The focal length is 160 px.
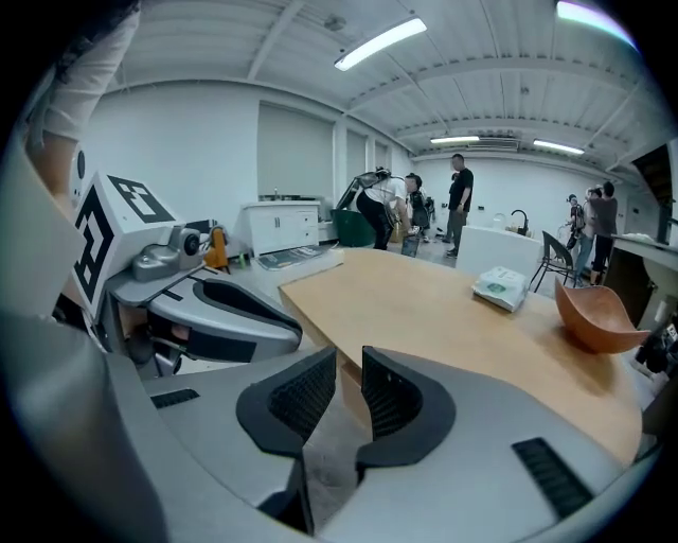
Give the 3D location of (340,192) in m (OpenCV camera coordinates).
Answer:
(-0.113, -1.647, 3.177)

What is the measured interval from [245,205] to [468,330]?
7.529ft

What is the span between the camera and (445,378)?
6.1cm

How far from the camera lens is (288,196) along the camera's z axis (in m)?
2.540

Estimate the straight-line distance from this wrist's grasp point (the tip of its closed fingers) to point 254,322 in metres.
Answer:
0.057

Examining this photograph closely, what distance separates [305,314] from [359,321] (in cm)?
9.6

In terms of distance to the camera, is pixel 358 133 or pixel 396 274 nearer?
pixel 396 274

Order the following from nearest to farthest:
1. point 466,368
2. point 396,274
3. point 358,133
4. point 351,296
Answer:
1. point 466,368
2. point 351,296
3. point 396,274
4. point 358,133

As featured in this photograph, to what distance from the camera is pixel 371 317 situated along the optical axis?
0.875 ft

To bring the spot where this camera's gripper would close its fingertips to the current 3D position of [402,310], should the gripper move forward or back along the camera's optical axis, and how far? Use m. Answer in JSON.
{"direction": "forward", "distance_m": 0.178}

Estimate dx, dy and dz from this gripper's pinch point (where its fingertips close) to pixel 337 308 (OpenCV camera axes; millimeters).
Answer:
(-9, 18, 189)

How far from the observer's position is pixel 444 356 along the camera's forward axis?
17.7 centimetres

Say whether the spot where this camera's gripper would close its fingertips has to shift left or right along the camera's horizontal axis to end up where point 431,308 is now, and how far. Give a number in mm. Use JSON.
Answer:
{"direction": "right", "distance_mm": 173}

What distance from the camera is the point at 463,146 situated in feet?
9.946

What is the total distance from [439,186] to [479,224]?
156.7cm

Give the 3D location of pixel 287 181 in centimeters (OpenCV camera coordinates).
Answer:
(-100.1, -152.1, 245.1)

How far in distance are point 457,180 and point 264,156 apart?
3.061 m

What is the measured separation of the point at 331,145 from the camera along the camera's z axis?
280.0cm

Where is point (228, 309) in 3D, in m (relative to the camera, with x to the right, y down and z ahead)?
(-0.077, 0.025, 0.090)

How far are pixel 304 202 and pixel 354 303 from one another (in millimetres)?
2142

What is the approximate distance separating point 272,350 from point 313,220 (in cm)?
237.6

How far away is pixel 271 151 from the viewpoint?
6.857ft

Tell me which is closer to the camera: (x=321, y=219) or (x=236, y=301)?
(x=236, y=301)

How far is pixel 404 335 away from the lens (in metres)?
0.221

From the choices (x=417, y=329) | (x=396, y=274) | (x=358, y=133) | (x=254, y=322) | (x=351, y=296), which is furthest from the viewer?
(x=358, y=133)

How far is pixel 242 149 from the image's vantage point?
1.666 metres

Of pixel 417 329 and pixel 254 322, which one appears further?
pixel 417 329
